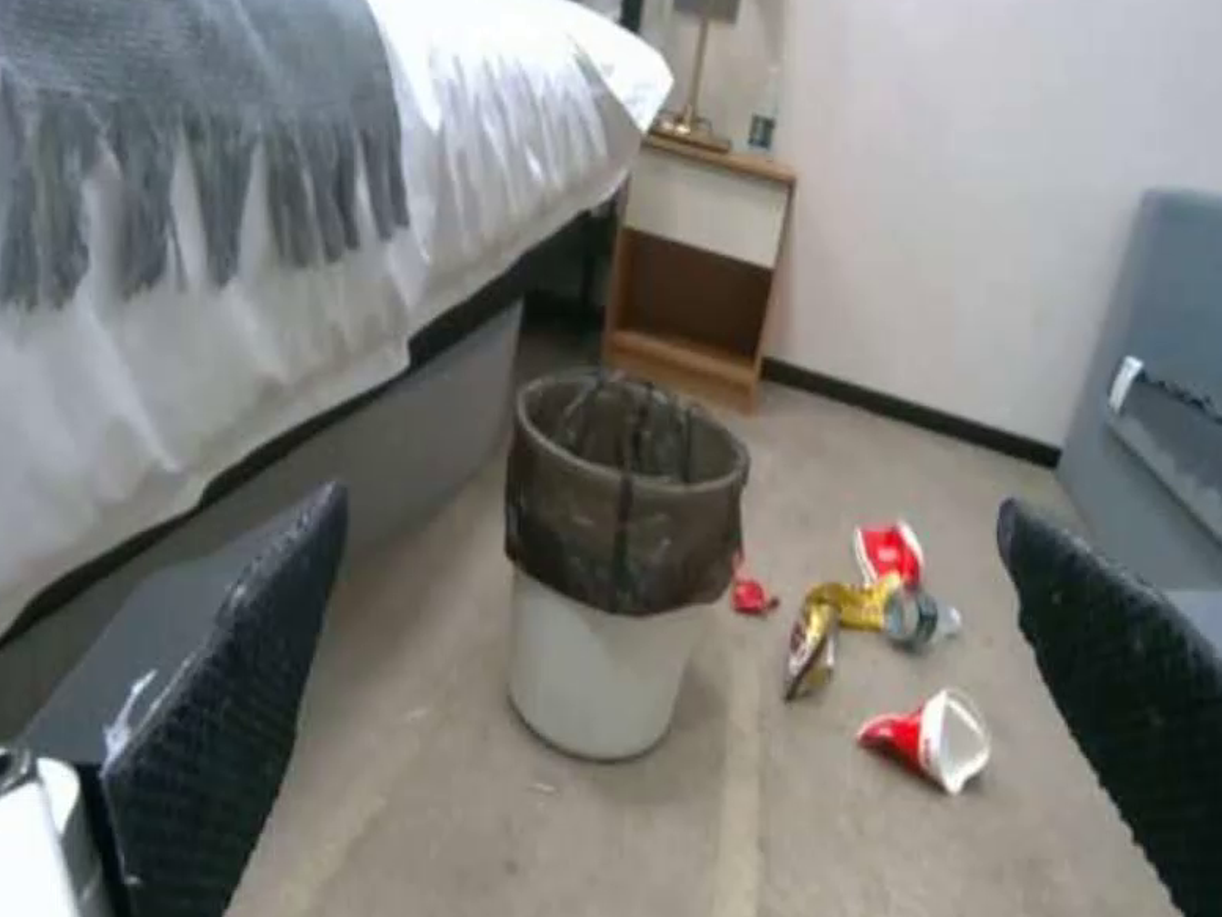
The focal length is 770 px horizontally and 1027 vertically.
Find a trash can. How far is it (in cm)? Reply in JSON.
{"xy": [626, 480], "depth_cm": 69.7}
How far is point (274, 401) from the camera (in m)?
0.669
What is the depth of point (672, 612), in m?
0.770
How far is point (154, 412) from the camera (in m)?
0.523
